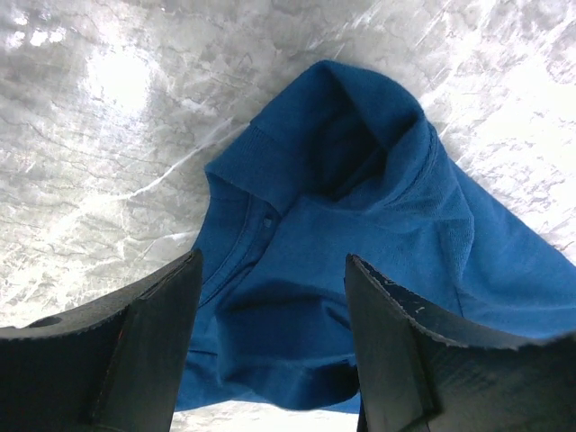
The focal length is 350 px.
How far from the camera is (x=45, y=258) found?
171mm

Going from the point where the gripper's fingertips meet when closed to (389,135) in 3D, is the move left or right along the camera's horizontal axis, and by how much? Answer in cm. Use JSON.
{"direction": "right", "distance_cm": 4.1}

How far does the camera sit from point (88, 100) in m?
0.13

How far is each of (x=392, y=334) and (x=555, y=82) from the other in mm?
146

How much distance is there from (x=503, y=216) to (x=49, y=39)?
0.21 metres

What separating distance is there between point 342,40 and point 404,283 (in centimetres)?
13.9

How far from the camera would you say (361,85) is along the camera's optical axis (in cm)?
11.8

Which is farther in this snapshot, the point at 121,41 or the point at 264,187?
the point at 264,187

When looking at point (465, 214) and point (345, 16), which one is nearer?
point (345, 16)

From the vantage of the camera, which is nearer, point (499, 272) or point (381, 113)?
point (381, 113)

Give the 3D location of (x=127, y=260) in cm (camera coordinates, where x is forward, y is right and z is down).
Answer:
(18.0, -8.2, 2.2)

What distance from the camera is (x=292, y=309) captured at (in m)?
0.21

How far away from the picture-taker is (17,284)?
179 millimetres

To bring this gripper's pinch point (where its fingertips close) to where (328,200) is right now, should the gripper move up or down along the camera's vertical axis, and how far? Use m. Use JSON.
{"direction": "up", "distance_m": 0.026}

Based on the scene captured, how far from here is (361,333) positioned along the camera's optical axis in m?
0.12

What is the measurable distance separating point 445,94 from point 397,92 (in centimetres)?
4.9

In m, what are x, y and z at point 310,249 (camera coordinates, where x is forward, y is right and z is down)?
(0.187, 0.012, 0.017)

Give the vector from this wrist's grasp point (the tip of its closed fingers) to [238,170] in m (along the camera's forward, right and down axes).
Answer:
(-0.006, -0.014, -0.037)

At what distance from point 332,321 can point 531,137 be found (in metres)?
0.15

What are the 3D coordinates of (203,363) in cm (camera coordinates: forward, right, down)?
(22.4, -5.3, 9.2)

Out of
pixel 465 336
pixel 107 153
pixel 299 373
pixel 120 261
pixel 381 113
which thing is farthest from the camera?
pixel 299 373

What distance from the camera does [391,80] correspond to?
116mm

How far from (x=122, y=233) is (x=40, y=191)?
3.8 cm

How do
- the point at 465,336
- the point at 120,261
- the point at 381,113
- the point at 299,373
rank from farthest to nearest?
the point at 299,373 > the point at 120,261 > the point at 381,113 > the point at 465,336

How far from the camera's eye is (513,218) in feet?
0.62

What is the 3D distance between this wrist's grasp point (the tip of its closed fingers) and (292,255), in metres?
0.04

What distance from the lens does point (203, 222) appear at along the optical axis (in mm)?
170
